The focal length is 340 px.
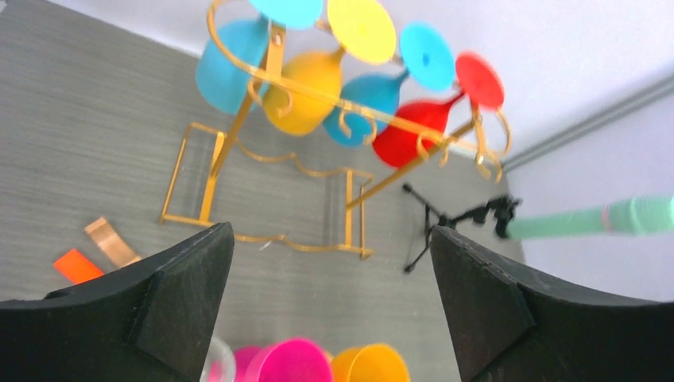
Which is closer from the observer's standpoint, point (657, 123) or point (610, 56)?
point (610, 56)

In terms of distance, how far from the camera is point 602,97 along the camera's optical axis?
30.19 inches

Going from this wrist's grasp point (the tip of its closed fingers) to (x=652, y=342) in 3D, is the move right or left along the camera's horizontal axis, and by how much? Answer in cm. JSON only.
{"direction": "right", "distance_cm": 4.9}

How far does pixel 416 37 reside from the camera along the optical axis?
0.353 meters

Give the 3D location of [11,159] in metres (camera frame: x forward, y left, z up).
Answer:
(0.432, 0.413, 0.041)

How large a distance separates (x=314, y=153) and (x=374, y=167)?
142 mm

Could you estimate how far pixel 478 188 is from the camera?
2.935 feet

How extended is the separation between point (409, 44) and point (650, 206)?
1.091ft

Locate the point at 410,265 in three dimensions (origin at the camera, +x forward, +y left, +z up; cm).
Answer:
(66.9, -14.3, -14.3)

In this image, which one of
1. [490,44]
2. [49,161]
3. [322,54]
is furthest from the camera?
[490,44]

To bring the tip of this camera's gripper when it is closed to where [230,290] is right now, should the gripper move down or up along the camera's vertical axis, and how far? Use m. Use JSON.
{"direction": "down", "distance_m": 0.126}

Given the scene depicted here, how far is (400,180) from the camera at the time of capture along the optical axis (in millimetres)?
760

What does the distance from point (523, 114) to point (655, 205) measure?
1.594 feet

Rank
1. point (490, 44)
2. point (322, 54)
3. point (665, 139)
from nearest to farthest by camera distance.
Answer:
point (322, 54)
point (490, 44)
point (665, 139)

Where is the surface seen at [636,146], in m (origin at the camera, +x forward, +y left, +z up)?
(0.740, -0.652, 0.100)

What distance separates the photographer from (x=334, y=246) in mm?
603

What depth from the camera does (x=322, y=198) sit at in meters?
0.640

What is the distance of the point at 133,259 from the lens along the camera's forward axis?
1.454ft

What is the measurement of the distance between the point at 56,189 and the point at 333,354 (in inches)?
17.81

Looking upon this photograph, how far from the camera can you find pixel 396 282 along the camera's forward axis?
25.51 inches

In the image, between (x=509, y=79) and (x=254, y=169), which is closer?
(x=254, y=169)

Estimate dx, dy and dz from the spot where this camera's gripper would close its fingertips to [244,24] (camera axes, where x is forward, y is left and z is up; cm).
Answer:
(18.5, 8.8, 18.2)

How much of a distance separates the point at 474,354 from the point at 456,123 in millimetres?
806

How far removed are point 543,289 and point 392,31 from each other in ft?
1.029

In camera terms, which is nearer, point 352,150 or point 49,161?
point 49,161

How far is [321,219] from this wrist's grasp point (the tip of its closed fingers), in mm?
475

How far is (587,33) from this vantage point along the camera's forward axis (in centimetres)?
61.7
